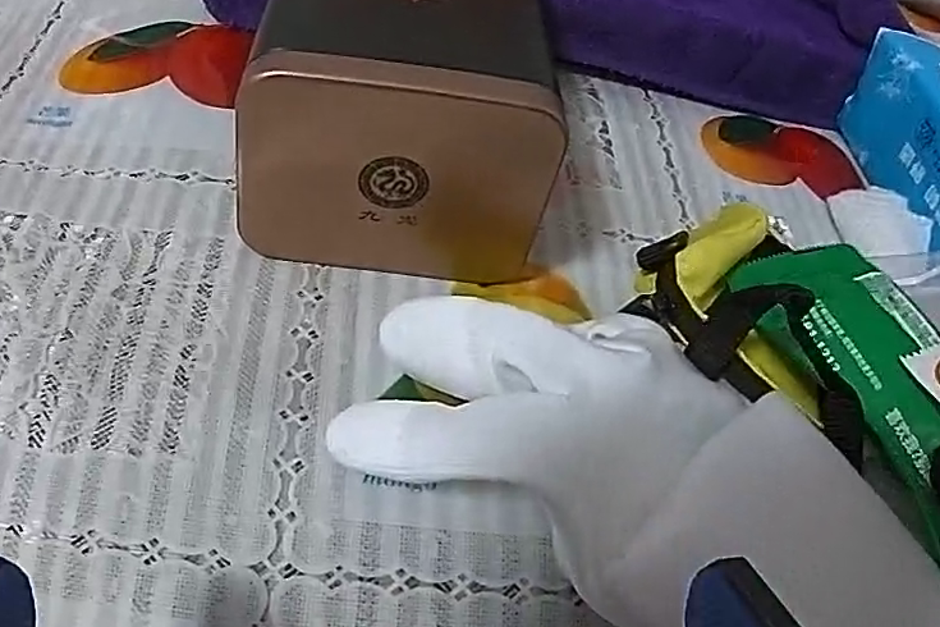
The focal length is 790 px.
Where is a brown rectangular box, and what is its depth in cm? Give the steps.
Location: (399, 123)
Edges: (247, 68), (560, 107)
Apparent size = √((560 − 247)² + (107 − 68)²) = 315 px
Physical size ≈ 7.4 cm
Depth = focal length × physical size / apparent size = 790 × 7.4 / 315 = 18.6 cm
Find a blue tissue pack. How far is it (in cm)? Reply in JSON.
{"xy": [939, 129], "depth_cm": 22.9}
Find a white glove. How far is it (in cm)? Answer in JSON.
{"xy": [655, 470], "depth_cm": 14.3}
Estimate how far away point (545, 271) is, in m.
0.23
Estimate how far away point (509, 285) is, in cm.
22.4
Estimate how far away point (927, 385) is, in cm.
15.6
